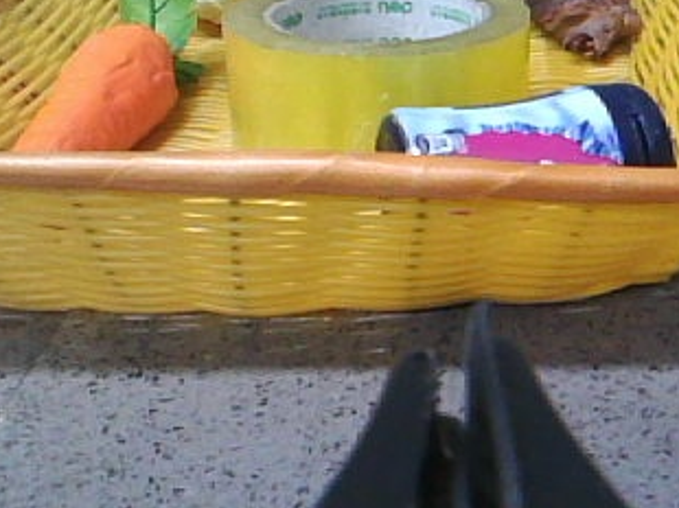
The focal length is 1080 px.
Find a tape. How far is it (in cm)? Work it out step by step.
Pixel: (375, 51)
Endpoints: (226, 74), (527, 51)
Span in pixels = sqrt((527 - 226)^2 + (74 - 51)^2) = 302 px
Actual span ≈ 10.3 cm
Distance from the camera = focal length * actual span / span in pixels = 1080 * 10.3 / 302 = 36.8 cm
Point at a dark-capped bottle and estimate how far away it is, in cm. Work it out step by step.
Pixel: (535, 130)
Endpoints: (387, 117), (667, 126)
Span in pixels = sqrt((667 - 387)^2 + (126 - 117)^2) = 280 px
Actual span ≈ 8.0 cm
Distance from the camera = focal length * actual span / span in pixels = 1080 * 8.0 / 280 = 30.9 cm
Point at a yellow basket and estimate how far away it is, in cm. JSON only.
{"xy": [296, 224], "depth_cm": 26.4}
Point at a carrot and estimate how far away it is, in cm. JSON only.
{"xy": [106, 86], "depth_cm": 38.2}
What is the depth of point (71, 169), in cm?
25.3
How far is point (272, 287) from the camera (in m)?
0.286
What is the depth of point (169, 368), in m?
0.289
